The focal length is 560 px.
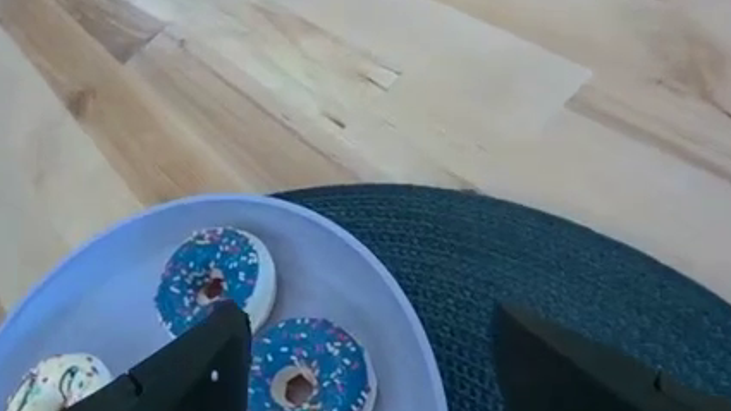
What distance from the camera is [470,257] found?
204 mm

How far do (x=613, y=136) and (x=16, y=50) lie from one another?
39.1cm

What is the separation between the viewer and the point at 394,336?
0.178 meters

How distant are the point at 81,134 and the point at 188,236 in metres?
0.137

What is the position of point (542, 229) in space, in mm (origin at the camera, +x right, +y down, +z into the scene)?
(61, 9, 201)

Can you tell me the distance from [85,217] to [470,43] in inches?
8.17

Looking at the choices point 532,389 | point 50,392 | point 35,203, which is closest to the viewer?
point 532,389

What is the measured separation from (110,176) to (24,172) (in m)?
0.068

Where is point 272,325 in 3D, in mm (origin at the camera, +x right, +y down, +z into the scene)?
(-32, 41, 188)

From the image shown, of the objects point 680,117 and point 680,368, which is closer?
point 680,368

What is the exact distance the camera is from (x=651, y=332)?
175 millimetres

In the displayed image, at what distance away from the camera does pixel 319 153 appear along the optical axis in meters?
0.253

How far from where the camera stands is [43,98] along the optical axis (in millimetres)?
343

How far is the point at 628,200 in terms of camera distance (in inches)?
7.95

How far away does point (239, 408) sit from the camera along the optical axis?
0.092 m

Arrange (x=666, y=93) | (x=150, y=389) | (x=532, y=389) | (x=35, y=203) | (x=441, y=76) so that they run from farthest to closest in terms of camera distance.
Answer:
(x=35, y=203), (x=441, y=76), (x=666, y=93), (x=532, y=389), (x=150, y=389)

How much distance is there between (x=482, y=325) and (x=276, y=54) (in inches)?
7.22

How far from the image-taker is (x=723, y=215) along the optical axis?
191 mm

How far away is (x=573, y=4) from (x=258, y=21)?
16.3 centimetres

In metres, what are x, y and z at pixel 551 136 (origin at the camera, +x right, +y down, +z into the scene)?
(0.071, -0.026, 0.224)

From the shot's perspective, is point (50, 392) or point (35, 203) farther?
point (35, 203)

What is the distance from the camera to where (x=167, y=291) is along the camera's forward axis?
20.7 centimetres

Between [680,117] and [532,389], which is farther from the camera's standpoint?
[680,117]
